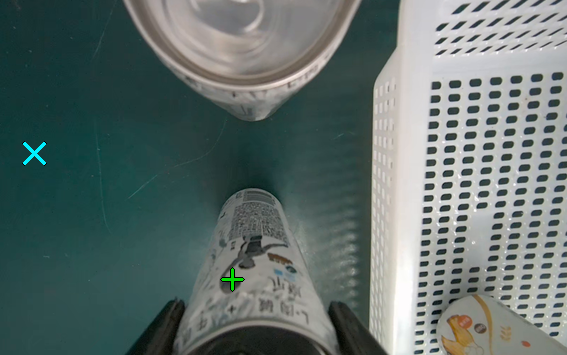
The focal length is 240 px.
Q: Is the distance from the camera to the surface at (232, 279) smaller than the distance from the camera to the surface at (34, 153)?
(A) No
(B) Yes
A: B
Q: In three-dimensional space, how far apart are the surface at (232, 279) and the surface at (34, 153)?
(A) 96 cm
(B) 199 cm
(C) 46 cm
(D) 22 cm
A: D
